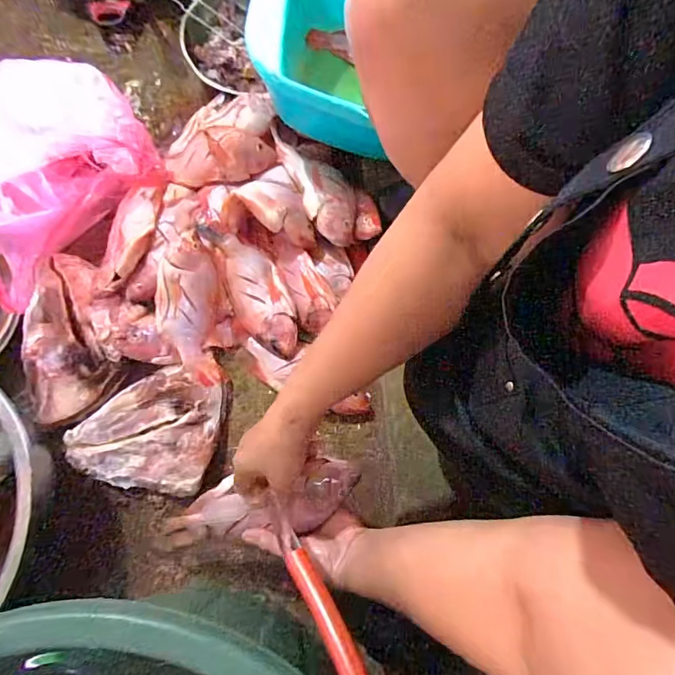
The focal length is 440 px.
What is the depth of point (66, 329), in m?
0.577
